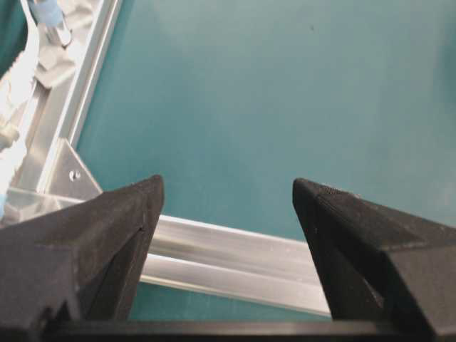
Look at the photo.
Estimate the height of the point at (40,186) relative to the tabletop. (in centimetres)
2.9

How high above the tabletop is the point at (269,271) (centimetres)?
2.4

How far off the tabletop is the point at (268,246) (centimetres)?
3.0

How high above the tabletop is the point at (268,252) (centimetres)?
2.9

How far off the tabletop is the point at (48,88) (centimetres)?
3.0

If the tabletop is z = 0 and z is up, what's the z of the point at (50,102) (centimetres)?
3.1

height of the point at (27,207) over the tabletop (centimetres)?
3.5

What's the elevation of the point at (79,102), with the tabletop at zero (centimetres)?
1.8

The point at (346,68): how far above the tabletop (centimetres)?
0.0

